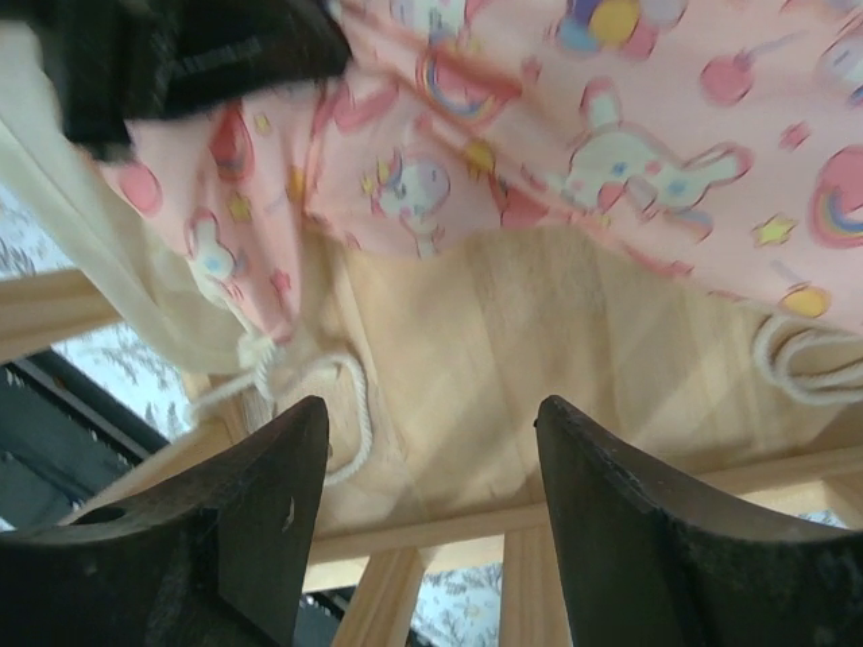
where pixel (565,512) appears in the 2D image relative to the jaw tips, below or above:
below
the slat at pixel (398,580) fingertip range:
0.17 m
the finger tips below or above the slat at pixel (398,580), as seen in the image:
above
